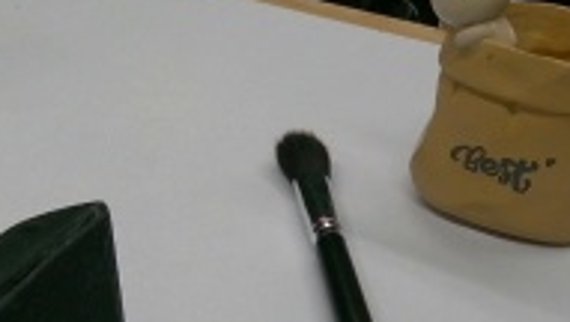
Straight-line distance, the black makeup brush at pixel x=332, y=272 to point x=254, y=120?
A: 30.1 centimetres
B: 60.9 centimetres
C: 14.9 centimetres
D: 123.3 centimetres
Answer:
C
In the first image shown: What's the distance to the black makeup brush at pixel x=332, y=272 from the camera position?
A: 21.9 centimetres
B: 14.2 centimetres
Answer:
A
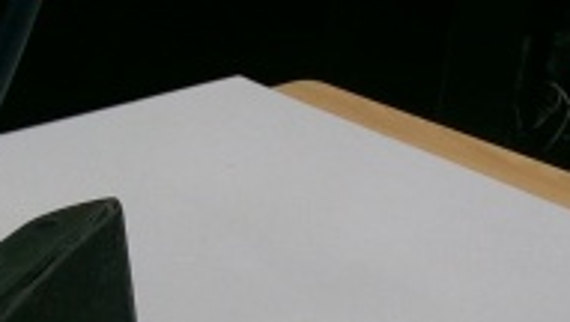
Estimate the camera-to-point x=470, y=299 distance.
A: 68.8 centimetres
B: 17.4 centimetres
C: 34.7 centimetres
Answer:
C
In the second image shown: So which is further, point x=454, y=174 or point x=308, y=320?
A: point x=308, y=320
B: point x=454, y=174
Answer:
B
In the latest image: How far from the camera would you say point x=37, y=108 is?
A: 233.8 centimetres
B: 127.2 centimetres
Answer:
B
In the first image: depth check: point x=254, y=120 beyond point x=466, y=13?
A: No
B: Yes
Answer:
B
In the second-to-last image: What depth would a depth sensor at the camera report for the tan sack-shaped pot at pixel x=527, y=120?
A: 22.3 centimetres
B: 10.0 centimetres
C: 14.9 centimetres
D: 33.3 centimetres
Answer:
A
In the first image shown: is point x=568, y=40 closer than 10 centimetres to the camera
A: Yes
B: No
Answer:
B
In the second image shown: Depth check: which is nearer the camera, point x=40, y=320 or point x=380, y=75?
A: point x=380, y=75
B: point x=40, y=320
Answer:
B
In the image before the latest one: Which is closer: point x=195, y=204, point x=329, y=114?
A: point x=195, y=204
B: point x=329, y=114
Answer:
A
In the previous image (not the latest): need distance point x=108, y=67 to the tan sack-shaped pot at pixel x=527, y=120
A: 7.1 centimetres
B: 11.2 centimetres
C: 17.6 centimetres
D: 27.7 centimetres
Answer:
D
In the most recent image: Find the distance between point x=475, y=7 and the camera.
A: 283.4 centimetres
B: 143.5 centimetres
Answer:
B
